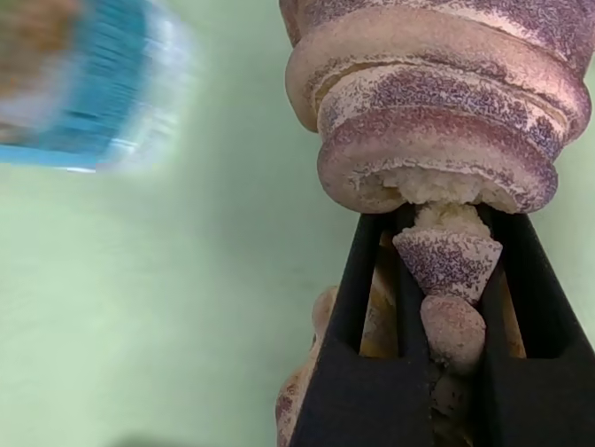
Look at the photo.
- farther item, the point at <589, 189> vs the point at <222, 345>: The point at <222, 345>.
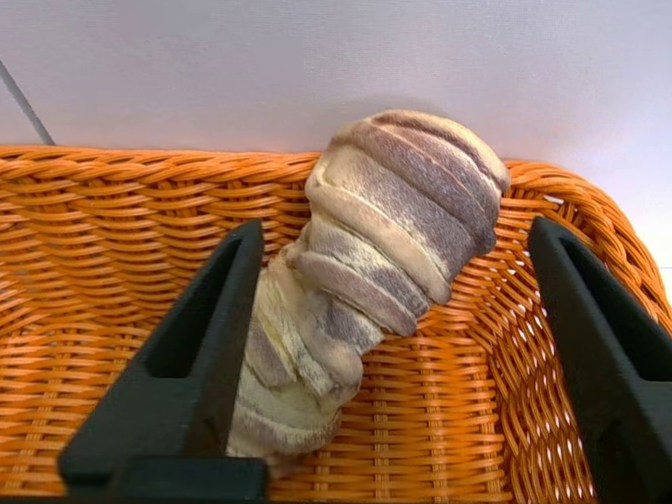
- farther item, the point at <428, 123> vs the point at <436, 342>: The point at <436, 342>.
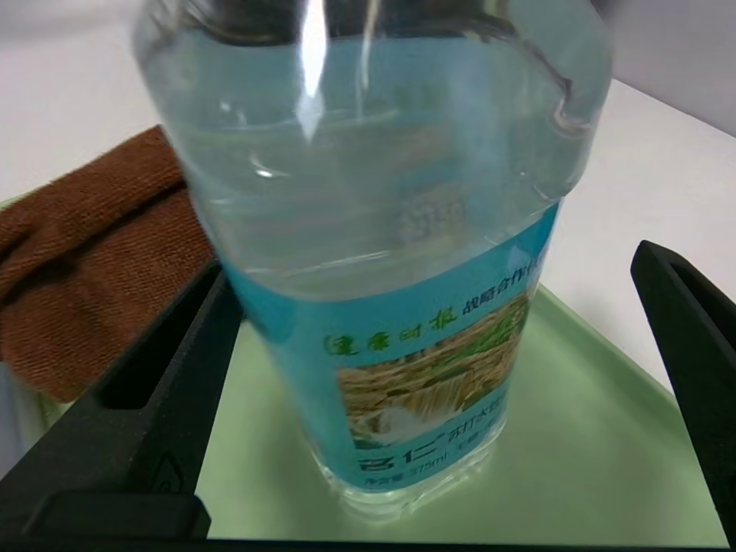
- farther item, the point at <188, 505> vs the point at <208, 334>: The point at <208, 334>.
